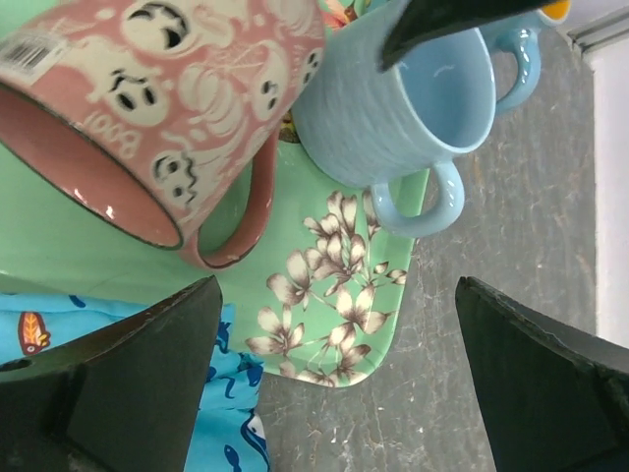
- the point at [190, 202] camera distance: 0.148 m.
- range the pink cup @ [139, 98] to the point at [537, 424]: 0.137 m.
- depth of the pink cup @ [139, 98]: 0.132 m.
